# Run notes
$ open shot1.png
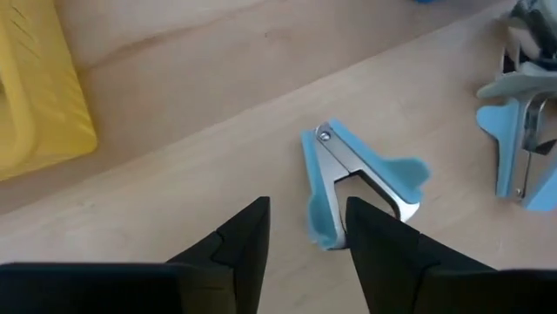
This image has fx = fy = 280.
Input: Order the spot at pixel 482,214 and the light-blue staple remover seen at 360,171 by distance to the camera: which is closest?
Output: The light-blue staple remover seen at 360,171.
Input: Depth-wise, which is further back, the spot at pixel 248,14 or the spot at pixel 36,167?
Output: The spot at pixel 248,14.
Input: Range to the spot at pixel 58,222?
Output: 4.8 inches.
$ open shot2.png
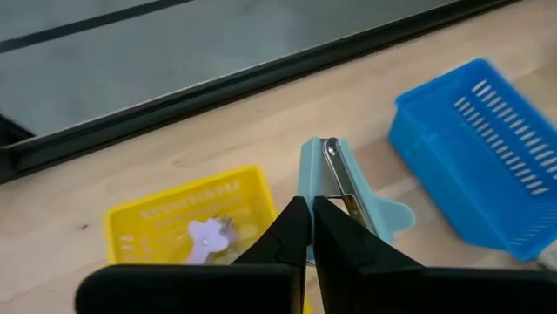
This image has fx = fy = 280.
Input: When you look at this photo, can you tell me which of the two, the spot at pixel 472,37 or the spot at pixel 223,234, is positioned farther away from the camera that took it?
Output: The spot at pixel 472,37.
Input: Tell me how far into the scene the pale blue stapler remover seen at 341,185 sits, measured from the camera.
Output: 4.3 inches.
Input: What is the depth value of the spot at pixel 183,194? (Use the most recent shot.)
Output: 8.2 inches.
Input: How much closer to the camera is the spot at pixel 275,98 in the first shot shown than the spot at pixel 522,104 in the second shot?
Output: 4.5 inches.
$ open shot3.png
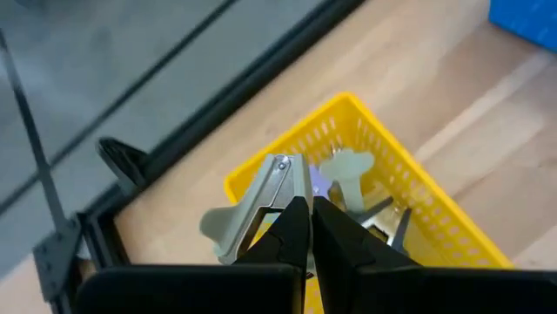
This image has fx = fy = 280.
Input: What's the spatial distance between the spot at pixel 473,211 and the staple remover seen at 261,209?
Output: 6.7 inches.
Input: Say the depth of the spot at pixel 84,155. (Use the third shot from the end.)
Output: 5.0 inches.
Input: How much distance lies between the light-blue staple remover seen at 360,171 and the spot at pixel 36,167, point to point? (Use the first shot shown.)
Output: 5.4 inches.
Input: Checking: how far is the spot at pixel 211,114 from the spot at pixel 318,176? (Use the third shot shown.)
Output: 5.7 inches.
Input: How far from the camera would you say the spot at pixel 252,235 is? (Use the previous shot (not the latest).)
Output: 9.6 inches.
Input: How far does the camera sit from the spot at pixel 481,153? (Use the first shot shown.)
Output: 5.8 inches.
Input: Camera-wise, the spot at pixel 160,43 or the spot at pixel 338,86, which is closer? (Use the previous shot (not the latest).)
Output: The spot at pixel 338,86.
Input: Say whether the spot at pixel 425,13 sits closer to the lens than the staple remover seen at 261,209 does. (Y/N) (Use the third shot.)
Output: N.
